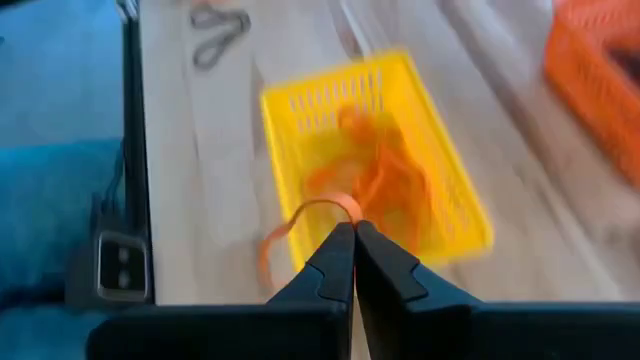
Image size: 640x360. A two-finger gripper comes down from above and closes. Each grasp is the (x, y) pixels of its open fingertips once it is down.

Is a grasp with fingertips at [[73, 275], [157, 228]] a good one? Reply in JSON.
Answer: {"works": true}

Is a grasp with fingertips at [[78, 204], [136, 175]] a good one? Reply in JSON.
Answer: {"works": false, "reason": "slips"}

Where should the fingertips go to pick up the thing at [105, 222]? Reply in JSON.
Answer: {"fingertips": [[91, 328], [135, 218]]}

